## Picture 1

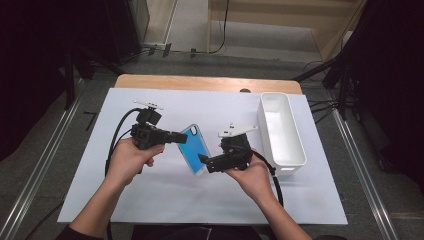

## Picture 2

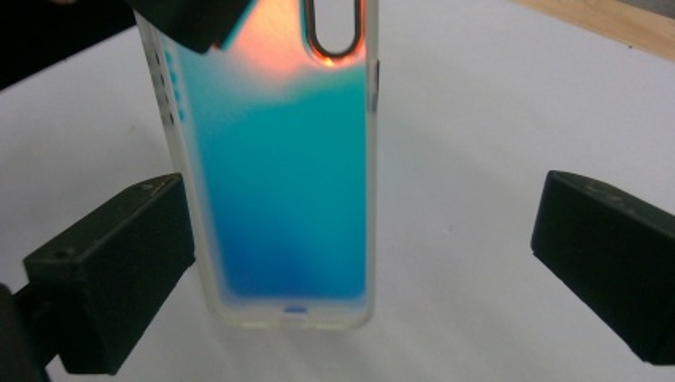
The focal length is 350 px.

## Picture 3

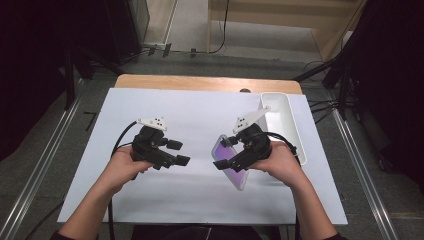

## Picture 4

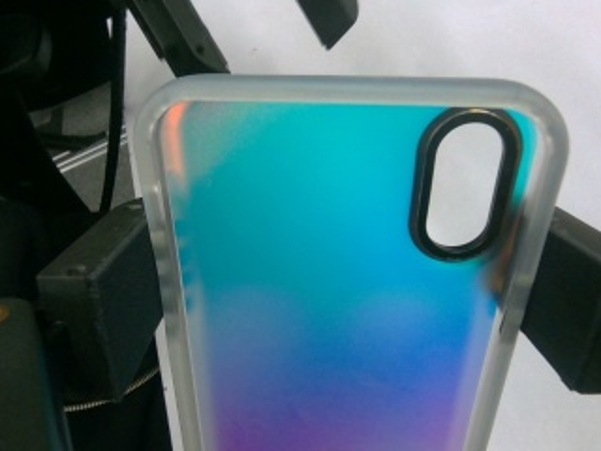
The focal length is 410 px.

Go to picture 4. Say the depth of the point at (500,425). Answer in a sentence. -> The point at (500,425) appears at a camera distance of 20.0 centimetres.
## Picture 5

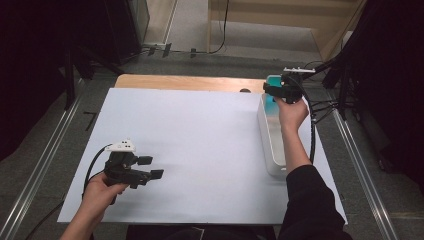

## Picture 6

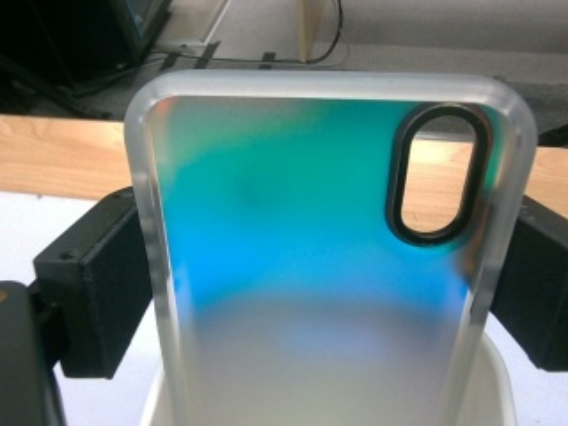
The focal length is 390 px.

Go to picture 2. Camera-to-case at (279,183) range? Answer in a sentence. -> The range from the camera to the case at (279,183) is 13.1 centimetres.
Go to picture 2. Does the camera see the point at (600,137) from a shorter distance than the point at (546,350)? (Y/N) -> N
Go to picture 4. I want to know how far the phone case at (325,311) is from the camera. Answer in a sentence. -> The phone case at (325,311) is at a depth of 9.2 centimetres.
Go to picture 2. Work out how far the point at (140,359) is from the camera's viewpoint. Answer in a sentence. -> In camera coordinates, the point at (140,359) has a depth of 20.0 centimetres.
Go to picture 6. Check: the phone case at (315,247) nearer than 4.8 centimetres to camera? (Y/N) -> N
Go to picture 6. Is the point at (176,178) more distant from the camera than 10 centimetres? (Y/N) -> N
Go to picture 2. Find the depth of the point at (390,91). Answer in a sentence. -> Seen from the camera, the point at (390,91) lies at a depth of 29.9 centimetres.
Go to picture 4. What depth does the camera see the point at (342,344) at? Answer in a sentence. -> Measured from the camera, the point at (342,344) is 9.5 centimetres away.
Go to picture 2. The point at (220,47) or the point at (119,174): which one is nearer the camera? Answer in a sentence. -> Of the two, the point at (220,47) and the point at (119,174), the one nearest the camera is the point at (220,47).
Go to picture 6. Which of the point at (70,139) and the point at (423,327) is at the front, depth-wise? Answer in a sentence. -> Of the point at (423,327) and the point at (70,139), the one nearer the lens is the point at (423,327).
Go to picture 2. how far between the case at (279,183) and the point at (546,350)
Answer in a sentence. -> The segment joining the case at (279,183) and the point at (546,350) has a length of 16.6 centimetres.
